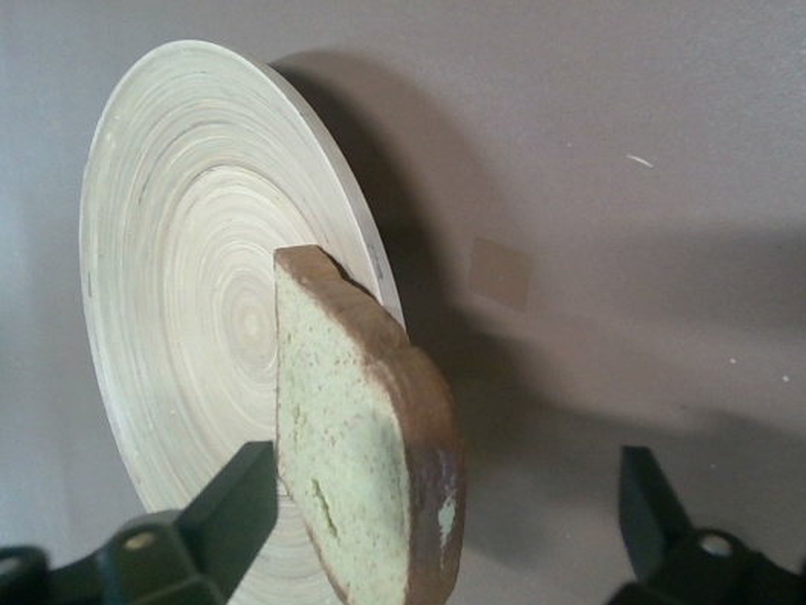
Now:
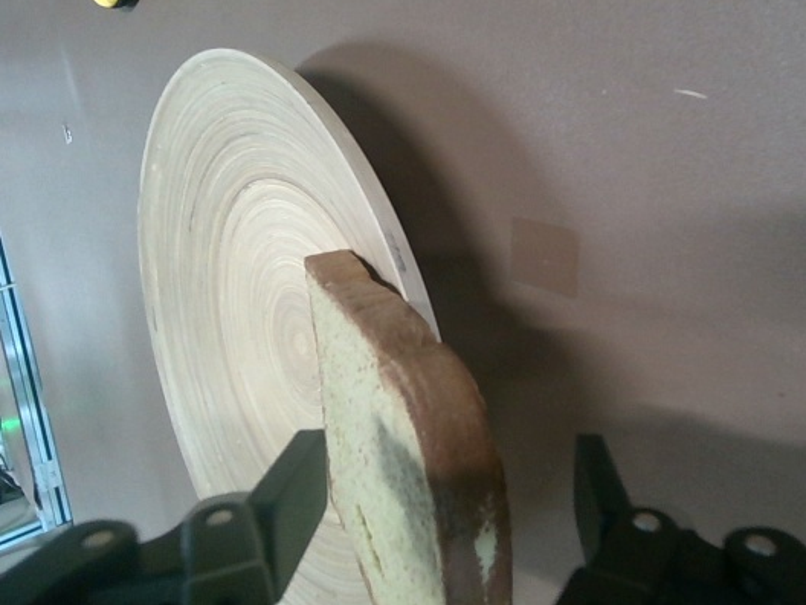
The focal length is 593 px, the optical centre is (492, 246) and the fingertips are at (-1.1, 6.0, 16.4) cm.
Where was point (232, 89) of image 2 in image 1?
[211, 79]
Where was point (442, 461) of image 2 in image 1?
[419, 448]
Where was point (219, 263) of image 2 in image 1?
[168, 237]
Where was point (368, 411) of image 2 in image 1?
[343, 399]
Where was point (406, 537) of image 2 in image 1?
[372, 507]
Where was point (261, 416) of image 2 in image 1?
[199, 388]
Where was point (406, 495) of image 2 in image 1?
[378, 473]
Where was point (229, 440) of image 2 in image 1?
[162, 410]
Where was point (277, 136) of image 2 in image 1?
[253, 130]
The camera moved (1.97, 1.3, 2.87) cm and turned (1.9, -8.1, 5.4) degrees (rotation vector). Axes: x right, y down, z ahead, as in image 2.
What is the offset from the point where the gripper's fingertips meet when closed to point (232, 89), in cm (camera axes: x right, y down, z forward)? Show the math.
Match in image 1: (211, 79)
Lens distortion: small
Corrected for the turn = (211, 79) rotated by (-1.9, 8.1, -5.4) degrees = (297, 130)
Parallax in x = 297 - 232 = 65 px
Pixels from centre = 297 - 492 = -195 px
Depth = (focal length * move right - pixels from centre * move ahead) / parallax = (593 * 1.97 - (-195) * 2.87) / 65 = (1168.21 - (-559.65)) / 65 = 1727.86 / 65 = 26.6 cm
Right of the camera = (x - centre x) * depth / focal length = (232 - 492) * 26.6 / 593 = -11.7 cm
Down from the camera = (y - centre y) * depth / focal length = (89 - 246) * 26.6 / 593 = -7.0 cm
From the fingertips = (right, down, depth) - fingertips = (-11.7, -7.0, 26.6) - (-1.1, 6.0, 16.4) = (-10.6, -13.0, 10.2) cm
Between the fingers? no
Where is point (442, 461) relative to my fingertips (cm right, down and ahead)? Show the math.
Match in image 1: (419, 448)
Lens distortion: small
Corrected for the turn = (419, 448) rotated by (-1.9, 8.1, -5.4) degrees = (523, 471)
Parallax in x = 523 - 442 = 81 px
Pixels from centre = 523 - 492 = 31 px
Depth = (focal length * move right - pixels from centre * move ahead) / parallax = (593 * 1.97 - 31 * 2.87) / 81 = (1168.21 - 88.97) / 81 = 1079.24 / 81 = 13.3 cm
Right of the camera = (x - centre x) * depth / focal length = (442 - 492) * 13.3 / 593 = -1.1 cm
Down from the camera = (y - centre y) * depth / focal length = (461 - 246) * 13.3 / 593 = 4.8 cm
From the fingertips = (right, down, depth) - fingertips = (-1.1, 4.8, 13.3) - (-1.1, 6.0, 16.4) = (0.0, -1.2, -3.1) cm
Between the fingers? maybe
